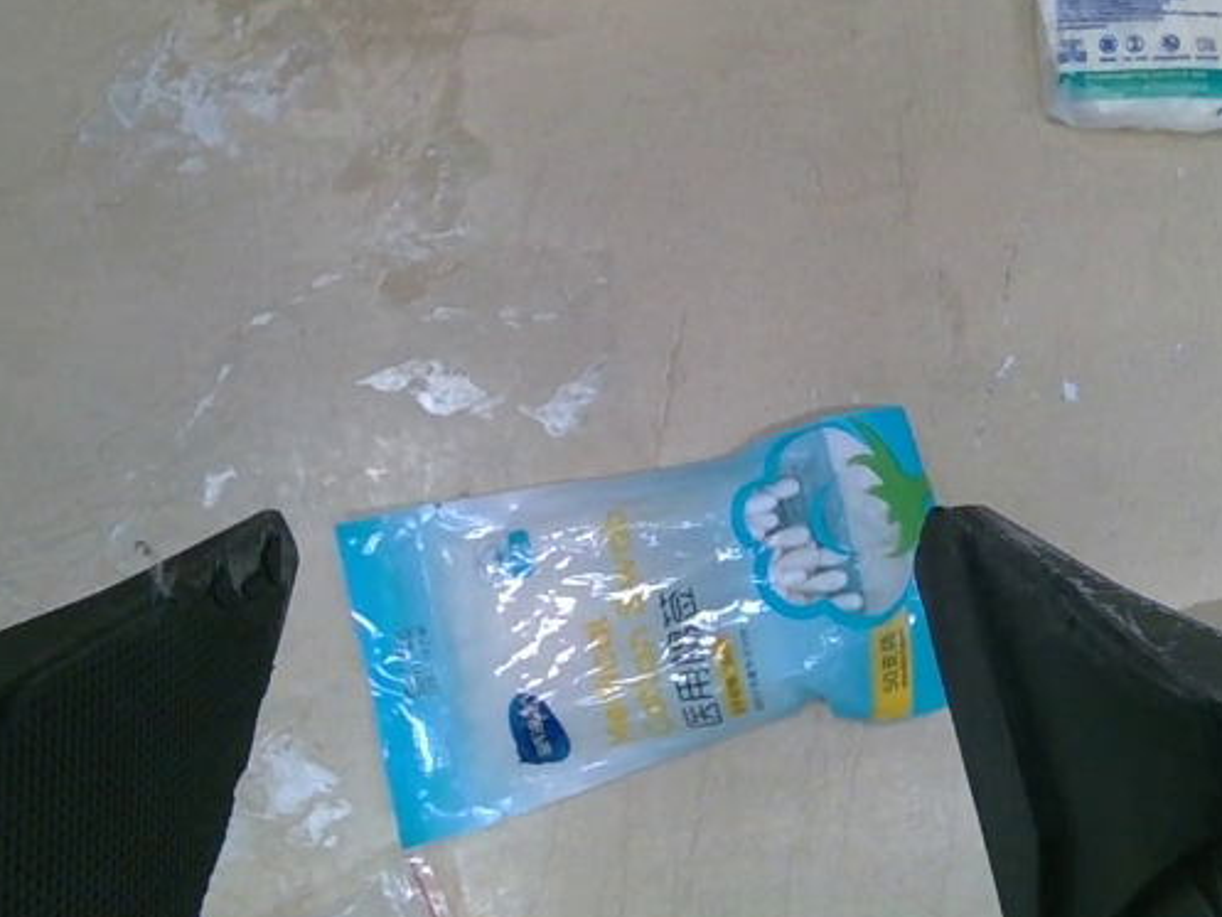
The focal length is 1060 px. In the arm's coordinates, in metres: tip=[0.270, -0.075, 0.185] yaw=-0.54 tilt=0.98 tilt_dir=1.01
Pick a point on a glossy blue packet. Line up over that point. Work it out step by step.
Glossy blue packet: pixel (611, 615)
Going straight down, the gripper lands at: (629, 522)
Error right in the picture ≈ -0.006 m
Error up in the picture ≈ -0.026 m
Picture right, in the arm's axes = (cos(yaw), sin(yaw)) = (cos(-0.54), sin(-0.54)) = (0.858, -0.514)
Picture up, in the arm's axes = (-sin(yaw), cos(yaw)) = (0.514, 0.858)
Move = error right * picture right + error up * picture up = -0.006 * (0.858, -0.514) + (-0.026) * (0.514, 0.858) = (-0.019, -0.019) m
New position = tip + move = (0.270, -0.075) + (-0.019, -0.019) = (0.251, -0.094) m
Distance to move = sqrt((-0.019)^2 + (-0.019)^2) = 0.027 m
Lined up before moving (within 0.02 m)? 0.027 >= 0.02, so no
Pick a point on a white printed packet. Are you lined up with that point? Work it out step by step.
White printed packet: pixel (1176, 43)
Going straight down, the gripper lands at: (629, 522)
Error right in the picture ≈ 0.168 m
Error up in the picture ≈ 0.149 m
Picture right, in the arm's axes = (cos(yaw), sin(yaw)) = (cos(-0.54), sin(-0.54)) = (0.858, -0.514)
Picture up, in the arm's axes = (-sin(yaw), cos(yaw)) = (0.514, 0.858)
Move = error right * picture right + error up * picture up = 0.168 * (0.858, -0.514) + 0.149 * (0.514, 0.858) = (0.221, 0.041) m
New position = tip + move = (0.270, -0.075) + (0.221, 0.041) = (0.491, -0.034) m
Distance to move = sqrt(0.221^2 + 0.041^2) = 0.225 m
Lined up (within 0.02 m)? 0.225 >= 0.02, so no
